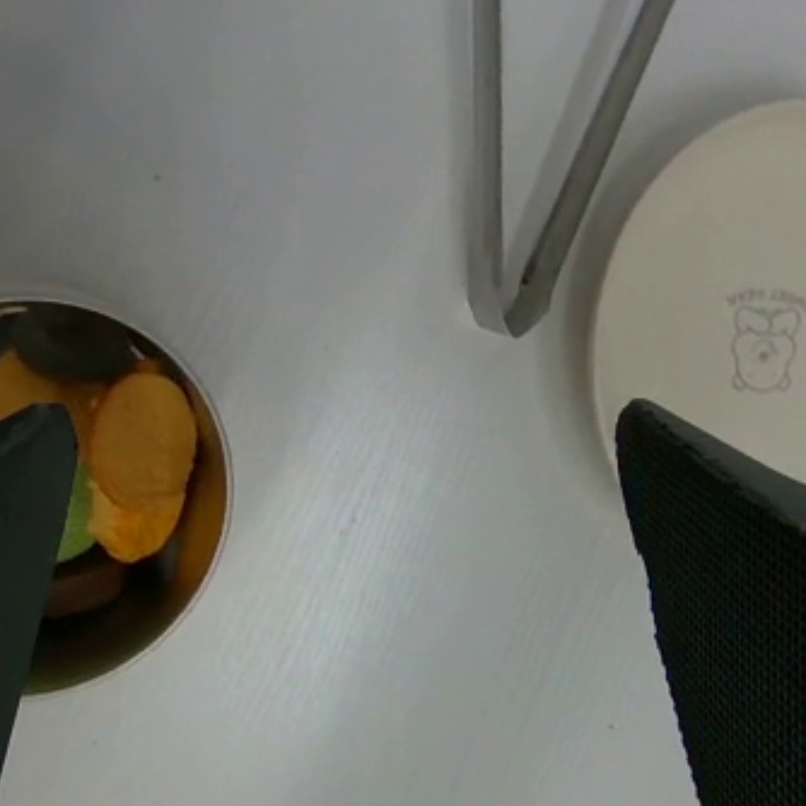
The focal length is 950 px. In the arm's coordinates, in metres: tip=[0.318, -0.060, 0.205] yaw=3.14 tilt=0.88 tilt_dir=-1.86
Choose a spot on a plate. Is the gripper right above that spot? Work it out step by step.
Plate: at (792, 293)
Going straight down, the gripper lands at: (166, 341)
Error right in the picture ≈ 0.267 m
Error up in the picture ≈ 0.014 m
Picture right, in the arm's axes = (cos(yaw), sin(yaw)) = (cos(3.14), sin(3.14)) = (-1.000, 0.002)
Picture up, in the arm's axes = (-sin(yaw), cos(yaw)) = (-0.002, -1.000)
Move = error right × picture right + error up × picture up = 0.267 × (-1.000, 0.002) + 0.014 × (-0.002, -1.000) = (-0.267, -0.013) m
Goal = tip + move = (0.318, -0.060) + (-0.267, -0.013) = (0.051, -0.073) m
Length of the move = √((-0.267)² + (-0.013)²) = 0.267 m
Lined up (within 0.02 m)? 0.267 ≥ 0.02, so no
